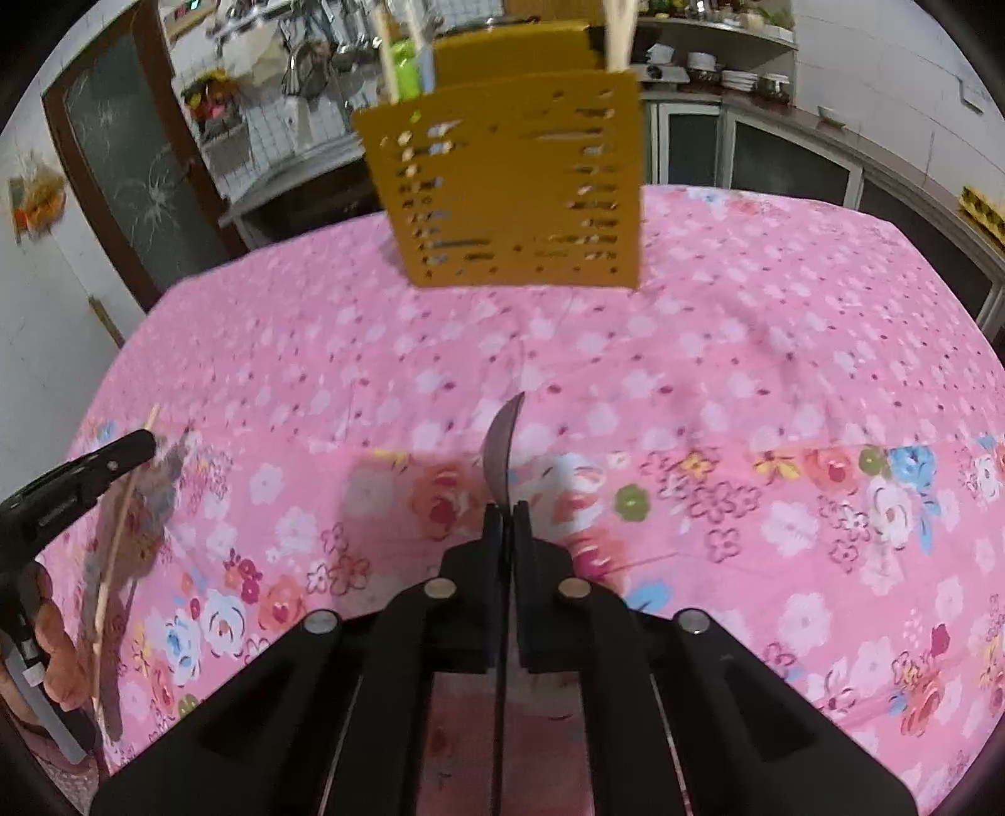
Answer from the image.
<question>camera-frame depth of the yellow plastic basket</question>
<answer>Around 17.5 cm.</answer>
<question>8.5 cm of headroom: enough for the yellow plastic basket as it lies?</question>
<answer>No.</answer>
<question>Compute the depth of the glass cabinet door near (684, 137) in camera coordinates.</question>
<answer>Around 90.0 cm.</answer>
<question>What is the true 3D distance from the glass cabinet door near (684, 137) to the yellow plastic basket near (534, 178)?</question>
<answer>Around 118.5 cm.</answer>
